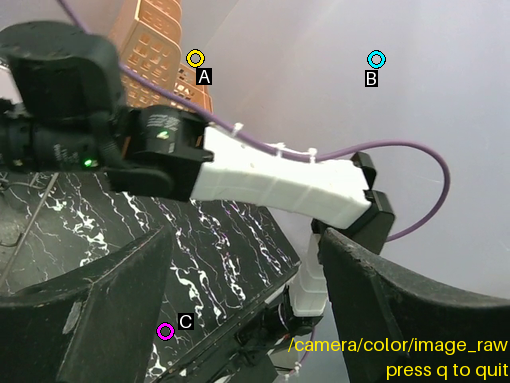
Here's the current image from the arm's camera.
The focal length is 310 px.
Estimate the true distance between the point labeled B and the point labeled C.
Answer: Roughly 0.719 m
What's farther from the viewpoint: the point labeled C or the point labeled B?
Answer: The point labeled B
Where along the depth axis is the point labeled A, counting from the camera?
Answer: Roughly 1.039 m
